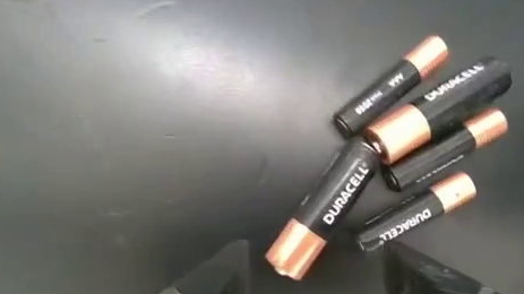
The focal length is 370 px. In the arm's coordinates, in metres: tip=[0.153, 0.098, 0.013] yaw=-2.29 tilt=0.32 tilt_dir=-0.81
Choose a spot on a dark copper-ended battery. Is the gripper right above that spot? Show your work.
Dark copper-ended battery: pixel (292, 253)
Spot straight below the gripper: (304, 246)
Gap right in the picture ≈ -0.004 m
Gap up in the picture ≈ -0.003 m
Picture right, in the arm's axes = (cos(yaw), sin(yaw)) = (cos(-2.29), sin(-2.29)) = (-0.659, -0.752)
Picture up, in the arm's axes = (-sin(yaw), cos(yaw)) = (0.752, -0.659)
Move = gap right × picture right + gap up × picture up = -0.004 × (-0.659, -0.752) + (-0.003) × (0.752, -0.659) = (0.000, 0.005) m
Goal = tip + move = (0.153, 0.098) + (0.000, 0.005) = (0.153, 0.103) m
Length of the move = √(0.000² + 0.005²) = 0.005 m
Lined up (within 0.02 m)? 0.005 < 0.02, so yes
